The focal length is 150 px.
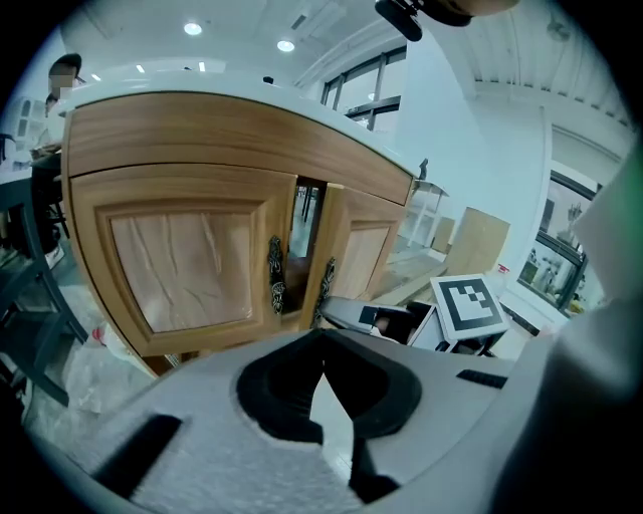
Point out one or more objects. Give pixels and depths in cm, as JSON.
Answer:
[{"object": "wooden sink cabinet", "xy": [181, 270], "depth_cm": 14.1}]

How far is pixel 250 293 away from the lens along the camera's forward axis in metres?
0.205

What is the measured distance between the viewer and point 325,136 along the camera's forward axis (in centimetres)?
16.0

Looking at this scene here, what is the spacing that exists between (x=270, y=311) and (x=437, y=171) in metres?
2.635

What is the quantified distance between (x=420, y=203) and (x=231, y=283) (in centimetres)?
239.7

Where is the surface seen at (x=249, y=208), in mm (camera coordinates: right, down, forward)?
(-80, -50, 158)

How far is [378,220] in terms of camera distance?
28.8cm

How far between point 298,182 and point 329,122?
0.086 metres

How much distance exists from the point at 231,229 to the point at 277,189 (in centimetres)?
7.1

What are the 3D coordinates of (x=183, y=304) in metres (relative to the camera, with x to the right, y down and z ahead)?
(-0.185, 0.071, 0.155)

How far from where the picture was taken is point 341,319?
0.505 ft

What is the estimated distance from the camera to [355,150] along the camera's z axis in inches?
7.56

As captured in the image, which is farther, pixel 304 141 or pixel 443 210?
pixel 443 210

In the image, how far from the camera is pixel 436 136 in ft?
5.210

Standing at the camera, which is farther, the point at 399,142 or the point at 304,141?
the point at 399,142

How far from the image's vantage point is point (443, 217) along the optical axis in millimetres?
1715

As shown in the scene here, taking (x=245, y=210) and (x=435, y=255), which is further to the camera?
(x=435, y=255)

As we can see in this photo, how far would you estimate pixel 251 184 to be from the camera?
14.6 centimetres
